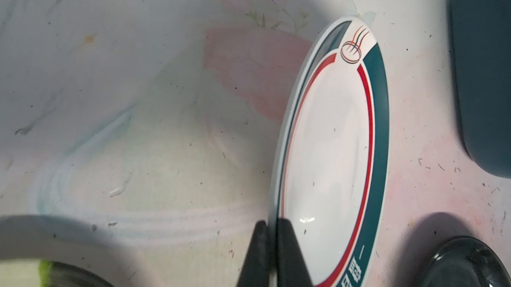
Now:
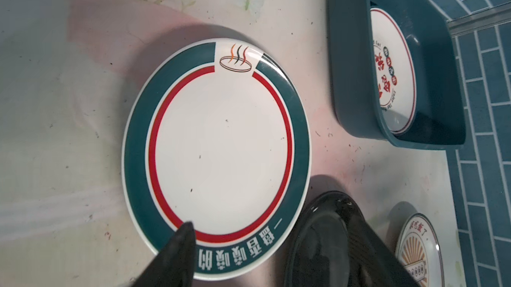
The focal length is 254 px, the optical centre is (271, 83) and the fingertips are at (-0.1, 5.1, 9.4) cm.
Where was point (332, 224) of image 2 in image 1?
[466, 278]
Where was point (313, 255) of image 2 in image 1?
out of view
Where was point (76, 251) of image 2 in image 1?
[207, 264]
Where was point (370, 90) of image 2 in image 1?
out of view
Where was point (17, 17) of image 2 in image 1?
[168, 50]
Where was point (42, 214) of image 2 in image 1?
[182, 224]
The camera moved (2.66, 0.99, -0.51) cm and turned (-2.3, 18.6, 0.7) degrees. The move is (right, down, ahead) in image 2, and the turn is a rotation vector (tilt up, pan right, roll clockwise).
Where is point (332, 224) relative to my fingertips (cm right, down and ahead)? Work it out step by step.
In image 1: (466, 278)
Lens distortion: small, but non-square pixels can throw off triangulation
Depth by eye ≈ 28.9 cm
Right of the camera ≈ 7.0 cm
Down from the camera ≈ 14.9 cm
Offset = (right, down, depth) − fingertips = (7.0, 14.9, 28.9) − (-0.1, 5.1, 9.4) = (7.1, 9.8, 19.5) cm
Would the fingertips close on that exact spot? no
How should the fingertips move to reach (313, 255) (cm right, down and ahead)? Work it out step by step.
In image 1: out of view, so can't triangulate
Depth by eye ≈ 27.0 cm
Right of the camera ≈ 4.5 cm
Down from the camera ≈ 17.0 cm
Offset = (right, down, depth) − fingertips = (4.5, 17.0, 27.0) − (-0.1, 5.1, 9.4) = (4.6, 11.9, 17.6) cm
Would the fingertips close on that exact spot? no
